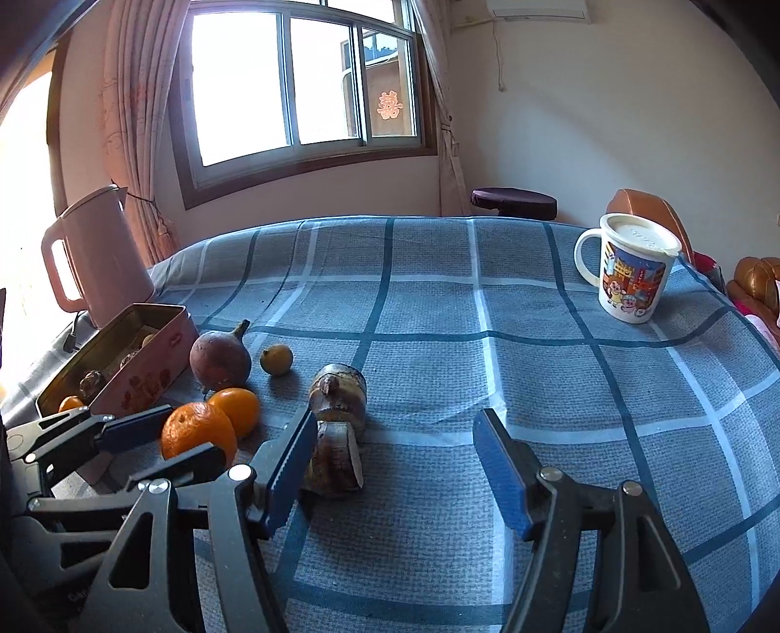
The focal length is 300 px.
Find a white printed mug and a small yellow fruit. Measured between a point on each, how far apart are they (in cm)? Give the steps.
White printed mug: at (640, 251), depth ≈ 19.7 cm
Small yellow fruit: at (277, 357), depth ≈ 22.1 cm
Gap across the image ≈ 33.0 cm
Depth gap = 22.1 - 19.7 = 2.4 cm
Distance = √(gap across the image² + depth gap²) = √(33.0² + 2.4²) = 33.1 cm
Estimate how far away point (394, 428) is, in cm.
18.1
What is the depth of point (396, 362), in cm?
23.5
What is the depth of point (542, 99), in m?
1.48
